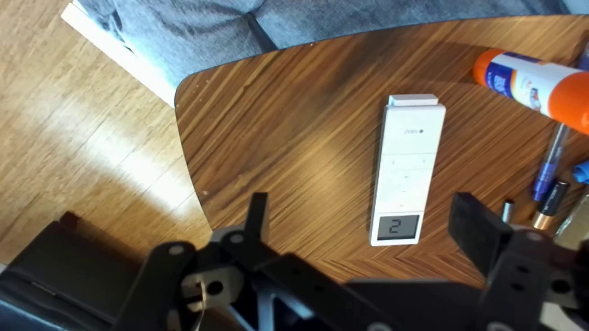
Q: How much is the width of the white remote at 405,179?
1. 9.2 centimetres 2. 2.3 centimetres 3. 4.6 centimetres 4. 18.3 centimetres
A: 3.
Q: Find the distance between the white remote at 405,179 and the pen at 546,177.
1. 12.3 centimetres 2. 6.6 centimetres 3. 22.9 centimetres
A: 1.
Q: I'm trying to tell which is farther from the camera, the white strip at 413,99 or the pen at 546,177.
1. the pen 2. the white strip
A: 1.
